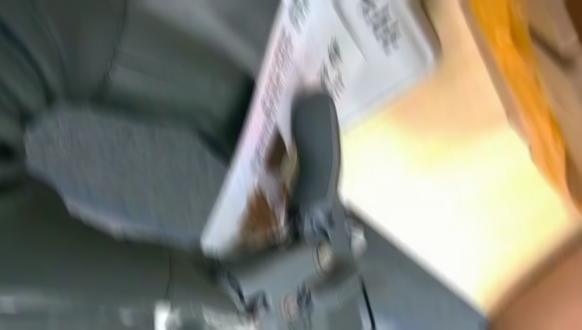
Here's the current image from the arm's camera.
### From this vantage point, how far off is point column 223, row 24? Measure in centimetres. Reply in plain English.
Point column 223, row 24 sits about 14.3 centimeters away.

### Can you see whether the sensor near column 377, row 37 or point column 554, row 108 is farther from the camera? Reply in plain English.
The sensor near column 377, row 37, it's more distant.

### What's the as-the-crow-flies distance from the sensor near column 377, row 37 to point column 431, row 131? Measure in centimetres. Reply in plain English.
Around 10.6 centimeters, point to point.

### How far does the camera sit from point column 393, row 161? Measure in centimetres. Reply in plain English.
It's 25.5 centimeters away.

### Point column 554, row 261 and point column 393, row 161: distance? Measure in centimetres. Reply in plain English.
The distance is about 29.0 centimeters.

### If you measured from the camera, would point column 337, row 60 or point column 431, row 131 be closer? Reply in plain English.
Point column 337, row 60 is closer.

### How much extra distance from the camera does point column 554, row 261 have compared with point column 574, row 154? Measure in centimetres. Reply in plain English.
26.9 centimeters behind.

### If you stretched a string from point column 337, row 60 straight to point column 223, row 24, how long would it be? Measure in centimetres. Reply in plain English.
Roughly 4.6 centimeters in a straight line.

